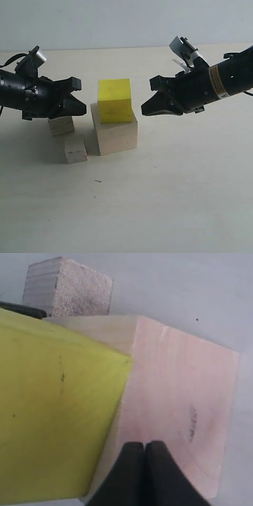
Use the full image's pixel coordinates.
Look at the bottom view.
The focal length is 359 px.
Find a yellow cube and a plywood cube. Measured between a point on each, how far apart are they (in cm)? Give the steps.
Yellow cube: pixel (9, 405), depth ≈ 11.7 cm
Plywood cube: pixel (67, 288), depth ≈ 26.2 cm
Offset in the image plane ≈ 7.1 cm
Depth offset = 26.2 − 11.7 = 14.5 cm
Distance = √(offset in the image plane² + depth offset²) = √(7.1² + 14.5²) = 16.1 cm
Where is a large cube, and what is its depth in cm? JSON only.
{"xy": [181, 390], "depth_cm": 16.3}
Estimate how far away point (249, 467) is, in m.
0.185
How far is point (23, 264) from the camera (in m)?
0.416
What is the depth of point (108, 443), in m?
0.145
